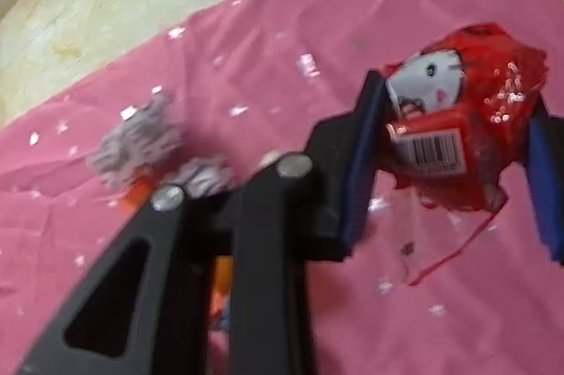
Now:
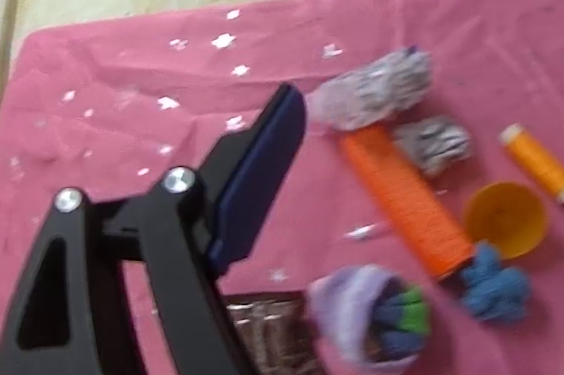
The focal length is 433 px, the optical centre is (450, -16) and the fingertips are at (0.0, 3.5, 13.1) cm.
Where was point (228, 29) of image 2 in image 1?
[64, 112]
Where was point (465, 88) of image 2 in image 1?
[241, 116]
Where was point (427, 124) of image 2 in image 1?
[182, 171]
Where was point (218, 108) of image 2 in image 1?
[64, 188]
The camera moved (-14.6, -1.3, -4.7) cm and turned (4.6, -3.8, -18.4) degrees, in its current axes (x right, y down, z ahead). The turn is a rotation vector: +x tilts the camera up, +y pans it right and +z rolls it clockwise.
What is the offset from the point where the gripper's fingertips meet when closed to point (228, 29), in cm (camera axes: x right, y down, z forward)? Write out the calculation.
Same point in image 1: (64, 112)
Lens distortion: too large to triangulate
Depth by eye ≈ 29.0 cm
Right of the camera ≈ -16.4 cm
Down from the camera ≈ 3.3 cm
From the fingertips = (right, down, depth) - fingertips = (-16.4, 3.3, 29.0) - (0.0, 3.5, 13.1) = (-16.4, -0.2, 15.9) cm
Is that point where the fingertips would close? no
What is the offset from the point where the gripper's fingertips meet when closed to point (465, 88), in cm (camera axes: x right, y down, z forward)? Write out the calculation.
Same point in image 1: (241, 116)
Lens distortion: too large to triangulate
Depth by eye ≈ 28.4 cm
Right of the camera = (x - centre x) × depth / focal length = (465 - 450) × 28.4 / 433 = 1.0 cm
Down from the camera = (y - centre y) × depth / focal length = (88 - (-16)) × 28.4 / 433 = 6.8 cm
From the fingertips = (right, down, depth) - fingertips = (1.0, 6.8, 28.4) - (0.0, 3.5, 13.1) = (1.0, 3.3, 15.3) cm
Is that point where the fingertips would close? no
